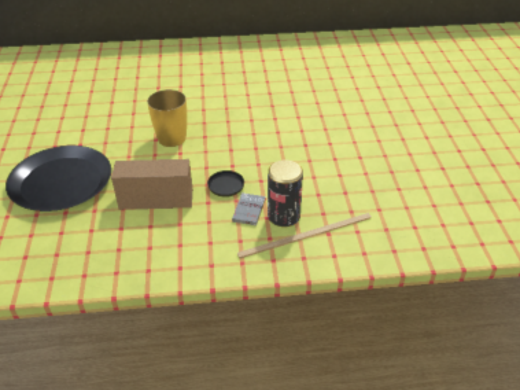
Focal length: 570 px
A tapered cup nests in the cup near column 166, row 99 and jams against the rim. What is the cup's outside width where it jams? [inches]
around 3.3 inches
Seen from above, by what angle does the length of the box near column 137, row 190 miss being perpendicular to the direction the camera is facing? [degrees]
around 2°
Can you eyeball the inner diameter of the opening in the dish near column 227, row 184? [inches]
around 3.0 inches
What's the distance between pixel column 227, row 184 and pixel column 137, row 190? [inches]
around 7.6 inches
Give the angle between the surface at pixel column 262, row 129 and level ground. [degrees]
around 0°
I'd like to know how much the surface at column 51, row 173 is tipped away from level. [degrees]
around 0°
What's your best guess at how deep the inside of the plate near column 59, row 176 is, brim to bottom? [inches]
around 0.6 inches
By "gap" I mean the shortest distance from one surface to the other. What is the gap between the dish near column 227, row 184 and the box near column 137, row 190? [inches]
around 1.2 inches
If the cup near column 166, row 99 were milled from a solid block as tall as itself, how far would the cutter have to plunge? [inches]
around 4.0 inches
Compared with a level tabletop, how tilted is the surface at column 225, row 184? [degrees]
around 1°
